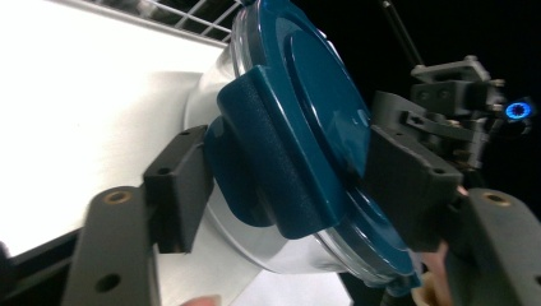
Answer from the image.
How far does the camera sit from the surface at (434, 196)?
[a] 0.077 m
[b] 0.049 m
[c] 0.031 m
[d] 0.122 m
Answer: [a]
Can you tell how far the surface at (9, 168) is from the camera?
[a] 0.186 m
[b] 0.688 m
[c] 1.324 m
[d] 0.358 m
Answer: [a]
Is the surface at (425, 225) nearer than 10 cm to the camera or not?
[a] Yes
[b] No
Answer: [a]
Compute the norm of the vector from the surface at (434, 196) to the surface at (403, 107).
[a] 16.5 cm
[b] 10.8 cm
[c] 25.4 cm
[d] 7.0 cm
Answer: [b]
